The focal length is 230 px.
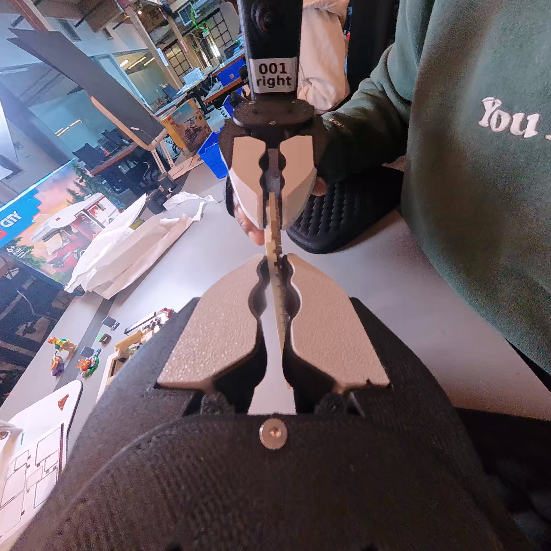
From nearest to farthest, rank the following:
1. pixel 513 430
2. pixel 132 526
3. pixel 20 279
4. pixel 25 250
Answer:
pixel 132 526 → pixel 513 430 → pixel 25 250 → pixel 20 279

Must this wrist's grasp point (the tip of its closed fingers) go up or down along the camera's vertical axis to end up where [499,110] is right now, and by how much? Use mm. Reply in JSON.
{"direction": "up", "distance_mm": 90}

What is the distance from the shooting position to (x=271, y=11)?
157 millimetres

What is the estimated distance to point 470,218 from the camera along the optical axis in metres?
0.177

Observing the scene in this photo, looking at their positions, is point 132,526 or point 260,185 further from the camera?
point 260,185

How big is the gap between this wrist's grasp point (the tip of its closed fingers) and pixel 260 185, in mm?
58

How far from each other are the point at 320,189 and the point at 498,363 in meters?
0.202

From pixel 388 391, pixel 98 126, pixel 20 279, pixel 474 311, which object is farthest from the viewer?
pixel 98 126

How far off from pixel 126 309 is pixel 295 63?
477 millimetres

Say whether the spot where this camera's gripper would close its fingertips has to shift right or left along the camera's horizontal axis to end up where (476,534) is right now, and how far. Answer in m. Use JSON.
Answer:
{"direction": "right", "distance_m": 0.033}

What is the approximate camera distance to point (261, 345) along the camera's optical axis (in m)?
0.076

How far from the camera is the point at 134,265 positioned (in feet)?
1.679

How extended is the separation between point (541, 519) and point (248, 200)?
235 millimetres

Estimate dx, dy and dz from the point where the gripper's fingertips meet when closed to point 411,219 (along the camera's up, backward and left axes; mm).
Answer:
(52, -107, -149)

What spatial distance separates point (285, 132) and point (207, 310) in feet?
0.589

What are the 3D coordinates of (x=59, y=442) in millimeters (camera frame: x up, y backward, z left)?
(-221, -306, 286)

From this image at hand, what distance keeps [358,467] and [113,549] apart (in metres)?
0.043

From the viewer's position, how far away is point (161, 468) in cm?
4.5

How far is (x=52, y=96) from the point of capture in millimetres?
4080

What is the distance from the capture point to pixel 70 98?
13.868ft

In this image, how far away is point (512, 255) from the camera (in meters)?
0.153

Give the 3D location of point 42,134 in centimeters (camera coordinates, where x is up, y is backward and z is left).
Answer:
(246.9, -403.7, 407.7)

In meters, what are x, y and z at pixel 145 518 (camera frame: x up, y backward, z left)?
(-0.041, -0.039, 0.022)

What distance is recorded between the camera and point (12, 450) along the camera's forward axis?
12.97 inches

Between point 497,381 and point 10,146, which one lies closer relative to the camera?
point 497,381

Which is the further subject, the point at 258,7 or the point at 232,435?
the point at 258,7

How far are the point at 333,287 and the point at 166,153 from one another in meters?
1.341
